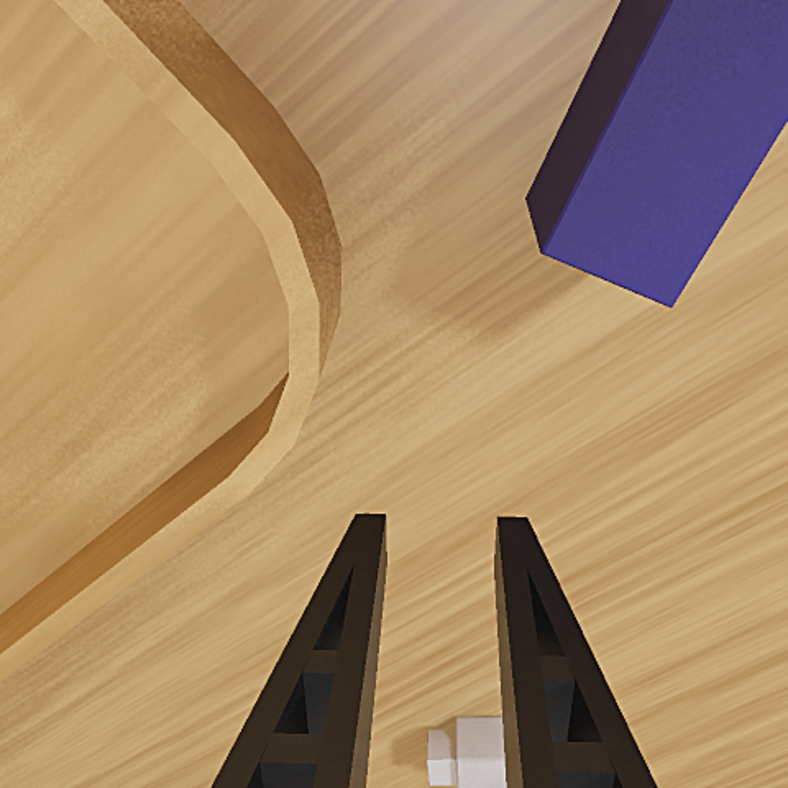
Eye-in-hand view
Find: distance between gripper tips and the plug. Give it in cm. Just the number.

17.1

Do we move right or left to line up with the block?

right

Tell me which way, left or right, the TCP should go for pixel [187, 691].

left

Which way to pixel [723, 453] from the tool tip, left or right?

right

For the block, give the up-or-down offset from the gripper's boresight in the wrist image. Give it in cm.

up: 4.0

